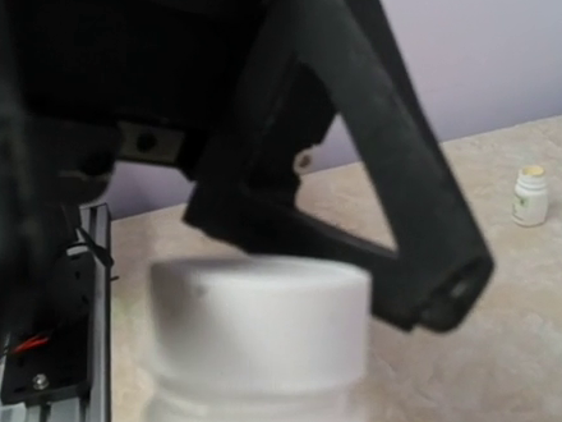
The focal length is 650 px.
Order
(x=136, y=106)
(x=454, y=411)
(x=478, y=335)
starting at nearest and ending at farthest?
1. (x=136, y=106)
2. (x=454, y=411)
3. (x=478, y=335)

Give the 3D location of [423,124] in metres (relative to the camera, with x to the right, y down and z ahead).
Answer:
(0.024, -0.014, 0.109)

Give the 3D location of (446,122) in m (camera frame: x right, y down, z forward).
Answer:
(0.205, -0.110, 0.795)

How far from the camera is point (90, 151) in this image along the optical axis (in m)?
0.134

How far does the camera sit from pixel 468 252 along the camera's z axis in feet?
0.316

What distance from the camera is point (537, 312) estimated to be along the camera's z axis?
462 millimetres

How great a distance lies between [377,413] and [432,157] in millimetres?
331

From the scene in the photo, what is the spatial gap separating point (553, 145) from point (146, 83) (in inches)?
25.69

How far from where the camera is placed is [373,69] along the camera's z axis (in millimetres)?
113

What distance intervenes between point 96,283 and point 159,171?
0.194 meters

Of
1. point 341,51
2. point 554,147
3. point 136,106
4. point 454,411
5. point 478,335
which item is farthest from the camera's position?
point 554,147

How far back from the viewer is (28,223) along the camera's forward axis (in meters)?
0.050

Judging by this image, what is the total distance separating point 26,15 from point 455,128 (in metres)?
0.739

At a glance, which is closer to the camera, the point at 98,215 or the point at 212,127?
the point at 212,127

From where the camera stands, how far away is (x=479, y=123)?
0.807 metres

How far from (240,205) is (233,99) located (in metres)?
0.024

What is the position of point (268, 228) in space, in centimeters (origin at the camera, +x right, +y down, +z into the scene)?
(-0.3, 0.4, 13.5)

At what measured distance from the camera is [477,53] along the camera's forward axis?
76.3 cm

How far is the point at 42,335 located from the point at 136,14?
0.428 meters

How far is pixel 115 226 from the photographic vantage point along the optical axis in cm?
67.9

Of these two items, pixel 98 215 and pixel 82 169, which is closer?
pixel 82 169

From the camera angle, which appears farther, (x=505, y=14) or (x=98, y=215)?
(x=505, y=14)

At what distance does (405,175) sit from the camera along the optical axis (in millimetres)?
106
